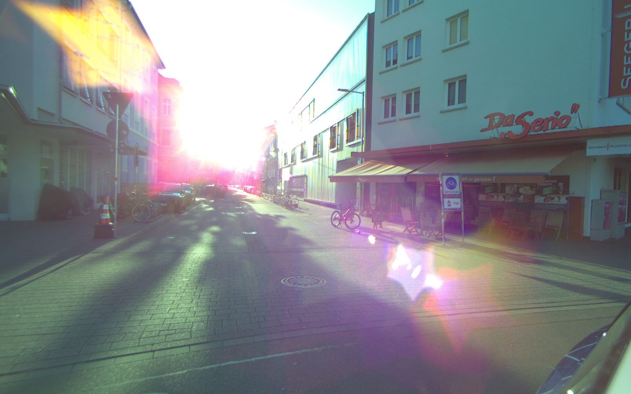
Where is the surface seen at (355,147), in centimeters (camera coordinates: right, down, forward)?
(264, -310, 2150)

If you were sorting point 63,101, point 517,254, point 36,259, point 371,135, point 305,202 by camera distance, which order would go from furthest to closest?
1. point 305,202
2. point 371,135
3. point 63,101
4. point 517,254
5. point 36,259

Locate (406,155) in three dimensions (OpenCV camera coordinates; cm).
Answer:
(479, -212, 1725)

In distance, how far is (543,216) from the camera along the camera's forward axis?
39.4 feet

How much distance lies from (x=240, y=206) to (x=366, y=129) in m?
12.9

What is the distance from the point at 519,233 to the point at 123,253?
12.8 meters

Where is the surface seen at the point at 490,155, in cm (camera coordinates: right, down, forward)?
(693, -159, 1305)

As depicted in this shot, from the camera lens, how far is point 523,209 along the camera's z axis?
41.7ft

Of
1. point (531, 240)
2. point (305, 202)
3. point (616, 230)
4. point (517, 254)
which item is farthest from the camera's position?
point (305, 202)

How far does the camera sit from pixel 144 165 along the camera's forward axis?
89.9ft

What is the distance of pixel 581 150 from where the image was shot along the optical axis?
38.1 ft

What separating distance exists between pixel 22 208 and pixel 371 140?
53.3 ft

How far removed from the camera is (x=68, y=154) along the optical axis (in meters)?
13.9

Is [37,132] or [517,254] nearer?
[517,254]

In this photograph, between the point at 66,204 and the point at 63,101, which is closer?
the point at 66,204

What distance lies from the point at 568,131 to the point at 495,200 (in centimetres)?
373

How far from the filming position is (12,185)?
11.0 metres

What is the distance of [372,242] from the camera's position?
994cm

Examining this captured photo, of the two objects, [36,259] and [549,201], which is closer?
[36,259]

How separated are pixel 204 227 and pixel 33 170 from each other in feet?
19.7

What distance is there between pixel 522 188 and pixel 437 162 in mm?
3236

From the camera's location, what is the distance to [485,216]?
1278cm

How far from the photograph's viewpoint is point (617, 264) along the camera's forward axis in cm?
753
